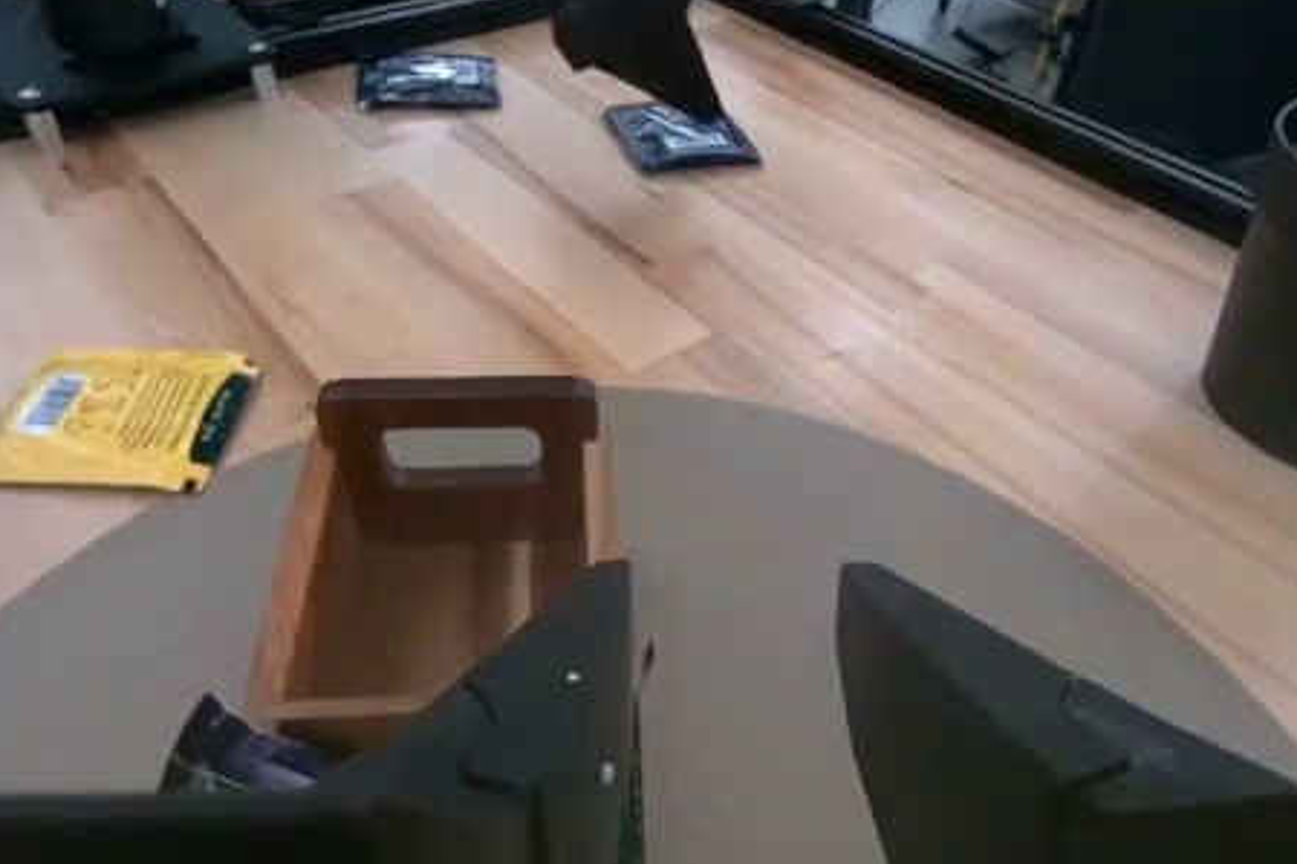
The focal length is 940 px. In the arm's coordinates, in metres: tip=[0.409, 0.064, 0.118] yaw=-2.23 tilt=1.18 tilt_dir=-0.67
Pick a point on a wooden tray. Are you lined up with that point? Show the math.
Wooden tray: at (449, 524)
Going straight down, the gripper lands: below the image
Error right in the image ≈ -0.065 m
Error up in the image ≈ 0.108 m
Image right, in the arm's axes = (cos(yaw), sin(yaw)) = (cos(-2.23), sin(-2.23)) = (-0.612, -0.790)
Image up, in the arm's axes = (-sin(yaw), cos(yaw)) = (0.790, -0.612)
Move = error right * image right + error up * image up = -0.065 * (-0.612, -0.790) + 0.108 * (0.790, -0.612) = (0.125, -0.015) m
Target = tip + move = (0.409, 0.064) + (0.125, -0.015) = (0.534, 0.049) m
Length of the move = sqrt(0.125^2 + (-0.015)^2) = 0.126 m
Lined up (within 0.02 m)? 0.126 >= 0.02, so no
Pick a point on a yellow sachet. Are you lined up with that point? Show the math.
Yellow sachet: at (122, 417)
Going straight down, the gripper lands: below the image
Error right in the image ≈ -0.181 m
Error up in the image ≈ 0.160 m
Image right, in the arm's axes = (cos(yaw), sin(yaw)) = (cos(-2.23), sin(-2.23)) = (-0.612, -0.790)
Image up, in the arm's axes = (-sin(yaw), cos(yaw)) = (0.790, -0.612)
Move = error right * image right + error up * image up = -0.181 * (-0.612, -0.790) + 0.160 * (0.790, -0.612) = (0.237, 0.045) m
Target = tip + move = (0.409, 0.064) + (0.237, 0.045) = (0.646, 0.109) m
Length of the move = sqrt(0.237^2 + 0.045^2) = 0.241 m
Lined up (within 0.02 m)? 0.241 >= 0.02, so no
